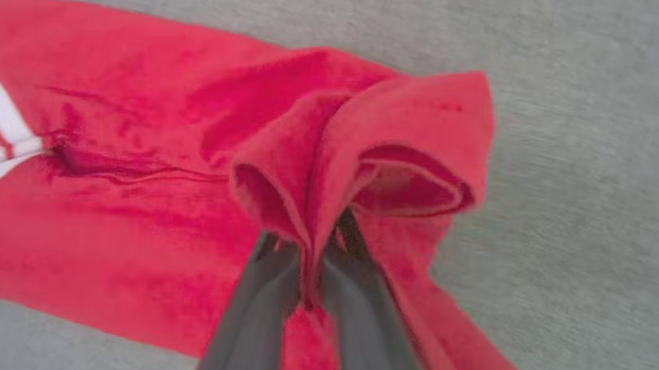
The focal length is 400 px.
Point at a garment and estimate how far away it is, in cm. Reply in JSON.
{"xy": [76, 141], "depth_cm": 17.4}
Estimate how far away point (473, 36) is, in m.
0.164
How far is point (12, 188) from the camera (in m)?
0.181
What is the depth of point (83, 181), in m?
0.173
